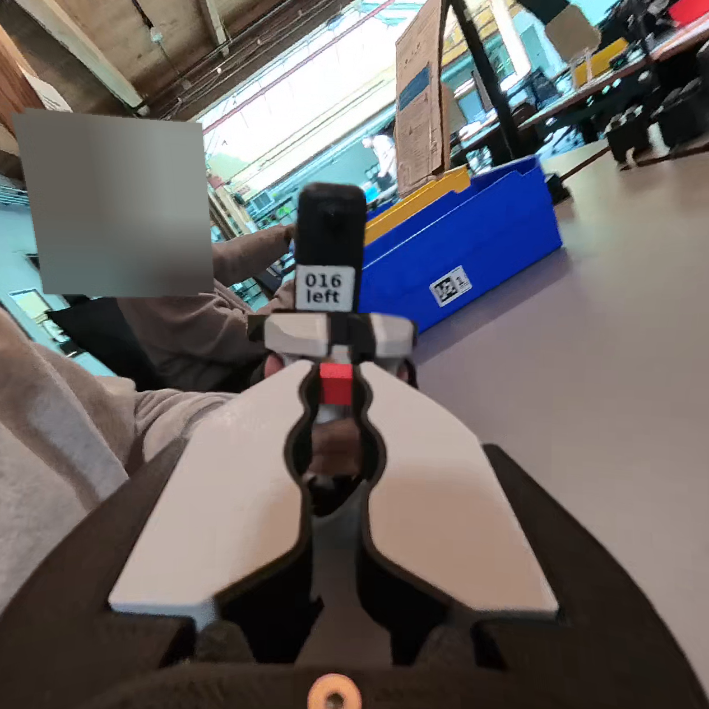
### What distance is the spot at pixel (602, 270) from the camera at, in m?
0.420 m, roughly.

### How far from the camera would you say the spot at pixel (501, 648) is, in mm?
Its depth is about 58 mm.

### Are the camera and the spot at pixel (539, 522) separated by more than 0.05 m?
Yes

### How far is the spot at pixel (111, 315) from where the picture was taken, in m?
I'd estimate 1.226 m.

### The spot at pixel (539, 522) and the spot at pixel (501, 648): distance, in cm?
They're about 2.5 cm apart.

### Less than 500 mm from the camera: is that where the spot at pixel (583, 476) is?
Yes

